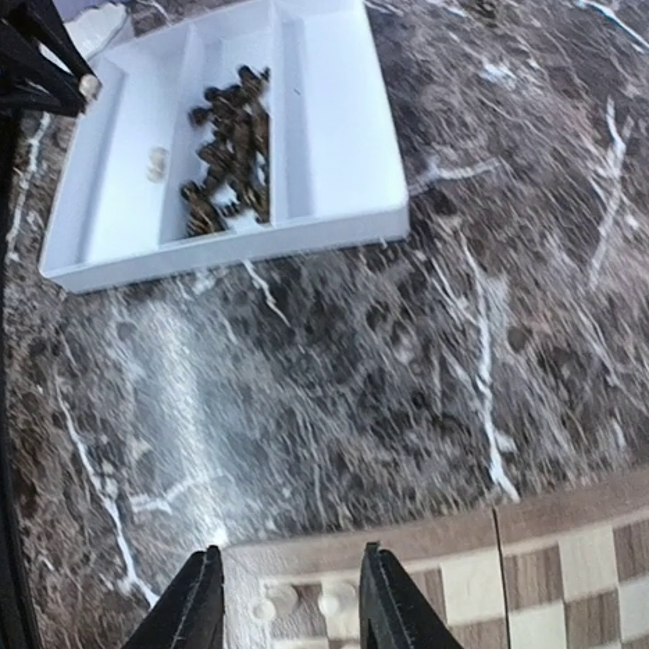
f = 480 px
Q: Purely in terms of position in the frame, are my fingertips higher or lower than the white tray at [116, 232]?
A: lower
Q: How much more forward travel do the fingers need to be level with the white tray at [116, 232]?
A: approx. 294 millimetres
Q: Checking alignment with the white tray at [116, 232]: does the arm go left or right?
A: left
